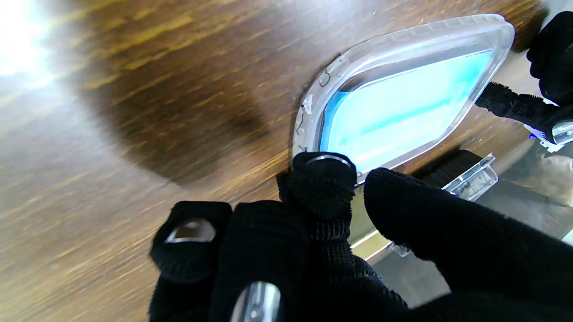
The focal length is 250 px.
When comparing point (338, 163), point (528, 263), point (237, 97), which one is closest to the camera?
point (528, 263)

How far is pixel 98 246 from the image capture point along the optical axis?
0.373ft

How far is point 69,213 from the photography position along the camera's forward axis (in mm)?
93

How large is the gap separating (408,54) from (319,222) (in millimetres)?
109

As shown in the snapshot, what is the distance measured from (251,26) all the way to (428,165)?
0.971 feet

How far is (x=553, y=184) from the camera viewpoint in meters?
0.621

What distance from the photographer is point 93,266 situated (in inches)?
4.78

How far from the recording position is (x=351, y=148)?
0.166m

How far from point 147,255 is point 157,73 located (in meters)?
0.110

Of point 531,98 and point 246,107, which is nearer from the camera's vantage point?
point 246,107

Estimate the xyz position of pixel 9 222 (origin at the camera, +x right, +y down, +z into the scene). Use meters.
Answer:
(-0.099, 0.022, 0.083)

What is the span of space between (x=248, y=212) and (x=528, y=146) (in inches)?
36.80

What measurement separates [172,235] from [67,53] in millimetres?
53

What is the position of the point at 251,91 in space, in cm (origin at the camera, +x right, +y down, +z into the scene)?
(-1.6, -2.7, 9.7)

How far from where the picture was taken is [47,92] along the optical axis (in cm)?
6.4

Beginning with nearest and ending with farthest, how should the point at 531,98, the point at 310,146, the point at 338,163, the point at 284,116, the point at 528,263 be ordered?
the point at 528,263 → the point at 338,163 → the point at 284,116 → the point at 310,146 → the point at 531,98

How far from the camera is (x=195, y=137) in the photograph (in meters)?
0.099

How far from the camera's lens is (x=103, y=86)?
2.76 inches

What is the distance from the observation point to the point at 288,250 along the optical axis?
5.6 cm

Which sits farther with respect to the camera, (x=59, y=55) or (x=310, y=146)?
(x=310, y=146)

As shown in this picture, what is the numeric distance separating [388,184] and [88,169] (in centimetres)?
10.4

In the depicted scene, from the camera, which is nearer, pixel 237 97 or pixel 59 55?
pixel 59 55

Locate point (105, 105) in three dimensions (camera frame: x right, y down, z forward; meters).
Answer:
(-0.057, -0.016, 0.074)
